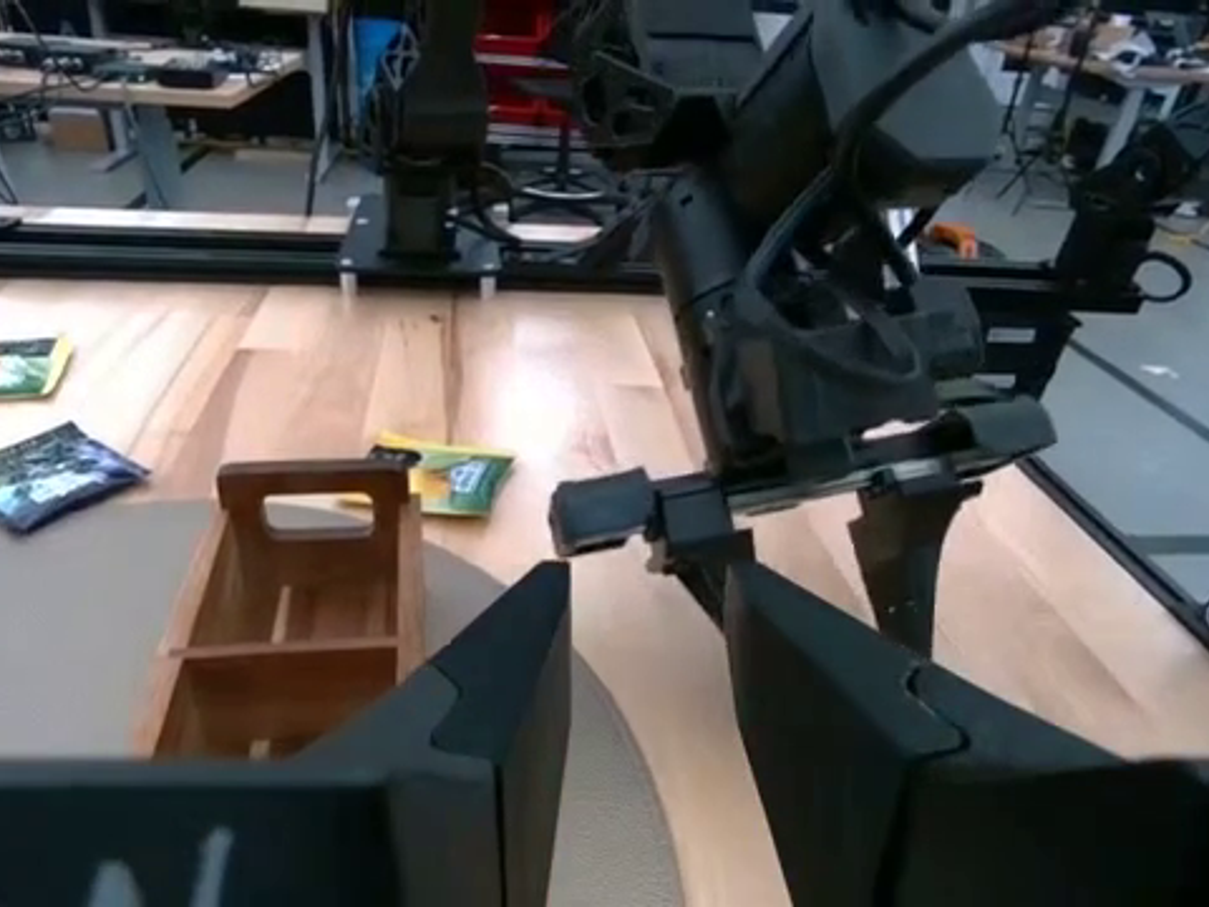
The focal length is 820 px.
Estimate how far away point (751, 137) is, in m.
0.268
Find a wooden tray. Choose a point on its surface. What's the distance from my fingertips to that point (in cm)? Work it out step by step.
Where the fingertips would meet: pixel (654, 603), depth ≈ 11.0 cm
Wooden tray: pixel (311, 580), depth ≈ 32.6 cm
Forward = object depth - fingertip depth = 32.6 - 11.0 = 21.6 cm
Right of the fingertips ≈ -11.7 cm
Down from the fingertips ≈ 2.9 cm
Straight-line distance = sqrt(forward^2 + right^2 + down^2) = sqrt(21.6^2 + (-11.7)^2 + 2.9^2) = 24.7 cm
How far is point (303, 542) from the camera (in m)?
0.319
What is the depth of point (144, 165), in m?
2.023
